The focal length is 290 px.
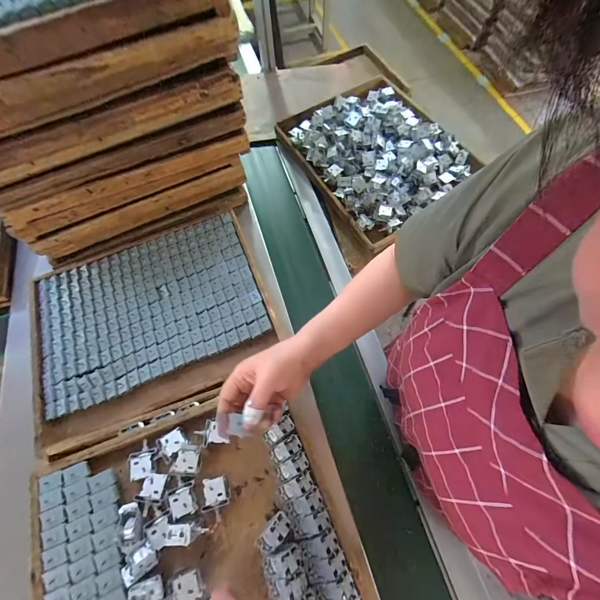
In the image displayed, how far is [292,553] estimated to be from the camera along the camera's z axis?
0.377 meters

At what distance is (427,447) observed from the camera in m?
0.298

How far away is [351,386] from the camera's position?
0.629m

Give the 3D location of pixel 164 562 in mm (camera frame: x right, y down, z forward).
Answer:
(-189, 364, 399)

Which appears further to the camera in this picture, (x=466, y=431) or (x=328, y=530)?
(x=328, y=530)

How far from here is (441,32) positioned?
1930 mm

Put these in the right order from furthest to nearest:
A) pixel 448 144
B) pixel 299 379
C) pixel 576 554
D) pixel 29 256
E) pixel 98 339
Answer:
pixel 448 144 → pixel 29 256 → pixel 98 339 → pixel 299 379 → pixel 576 554

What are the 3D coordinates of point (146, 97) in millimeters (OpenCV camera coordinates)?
(-245, -323, 466)

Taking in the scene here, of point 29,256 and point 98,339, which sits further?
point 29,256

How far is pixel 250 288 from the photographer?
2.089 ft

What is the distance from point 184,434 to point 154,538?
131 millimetres

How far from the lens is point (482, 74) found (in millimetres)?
1997

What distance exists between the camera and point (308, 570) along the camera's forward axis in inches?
15.31

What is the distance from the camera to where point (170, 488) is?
42.6 cm

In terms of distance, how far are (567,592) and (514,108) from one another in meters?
2.761

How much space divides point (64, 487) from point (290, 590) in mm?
341

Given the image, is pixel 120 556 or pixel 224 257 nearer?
pixel 120 556

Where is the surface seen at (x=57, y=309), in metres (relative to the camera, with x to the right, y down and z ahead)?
(-0.542, 0.022, 0.645)

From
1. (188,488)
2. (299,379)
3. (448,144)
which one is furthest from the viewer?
(448,144)

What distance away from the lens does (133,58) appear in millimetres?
408

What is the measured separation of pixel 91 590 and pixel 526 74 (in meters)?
2.873

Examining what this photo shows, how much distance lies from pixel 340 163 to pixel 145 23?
0.519 m

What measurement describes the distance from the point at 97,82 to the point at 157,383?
0.515 m
